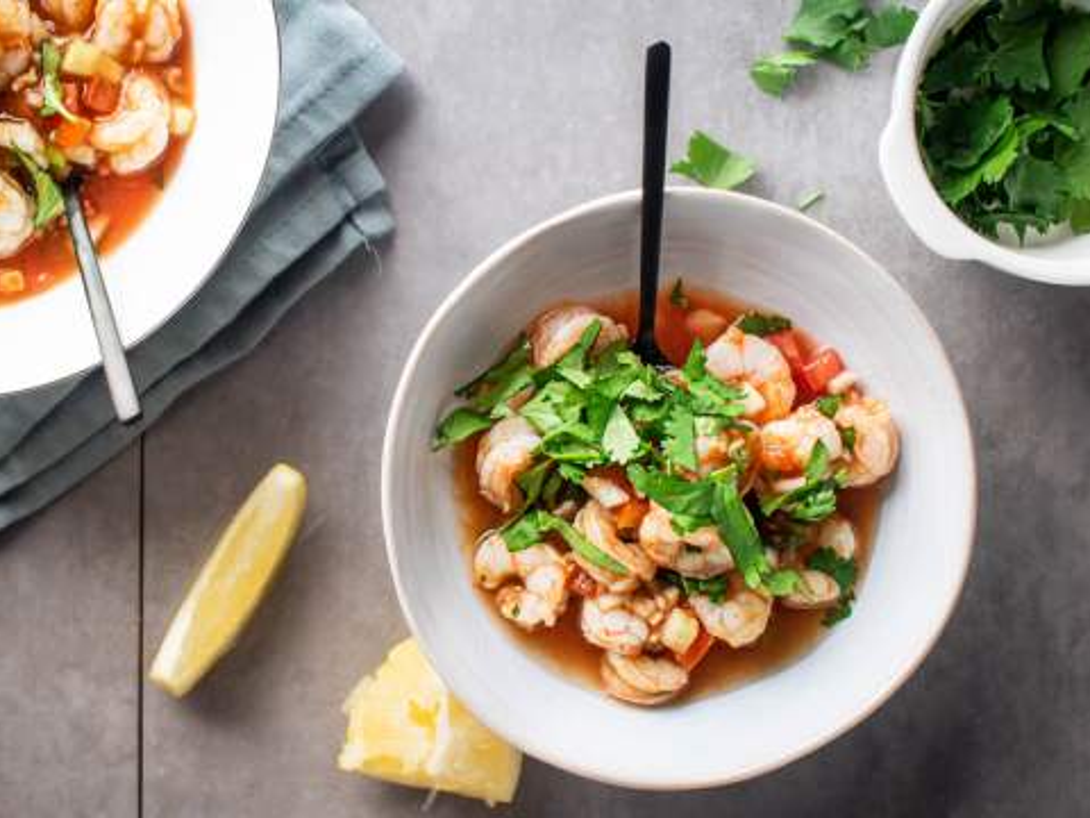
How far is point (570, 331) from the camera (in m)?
0.577
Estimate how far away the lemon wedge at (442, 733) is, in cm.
60.5
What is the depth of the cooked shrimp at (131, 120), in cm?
57.7
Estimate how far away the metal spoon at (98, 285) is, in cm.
56.5
